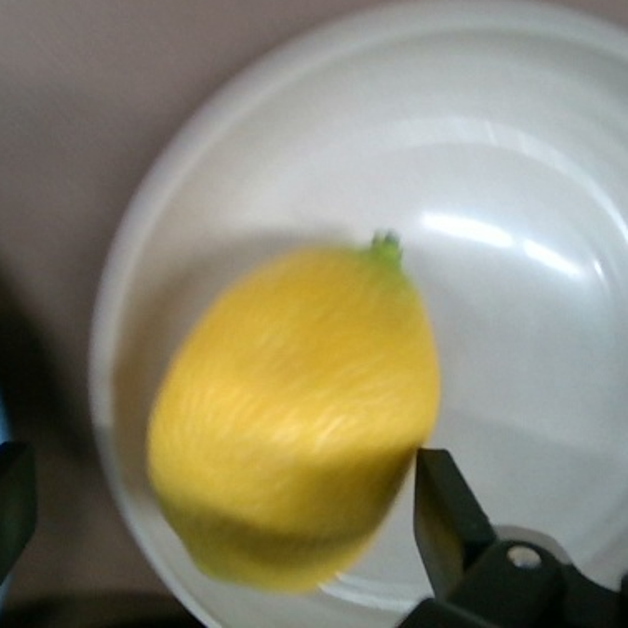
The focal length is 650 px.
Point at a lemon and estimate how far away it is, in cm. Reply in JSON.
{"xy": [297, 403], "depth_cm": 14.0}
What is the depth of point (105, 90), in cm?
18.6
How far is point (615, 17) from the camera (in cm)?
19.1
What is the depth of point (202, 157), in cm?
17.1
